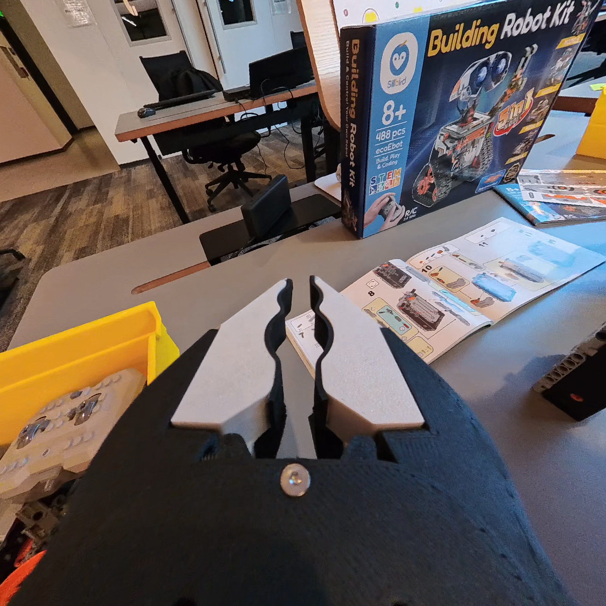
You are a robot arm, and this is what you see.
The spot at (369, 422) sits 64 mm from the camera.
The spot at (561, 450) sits 178 mm from the camera.
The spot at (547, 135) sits 574 mm from the camera.
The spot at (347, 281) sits 328 mm from the camera.
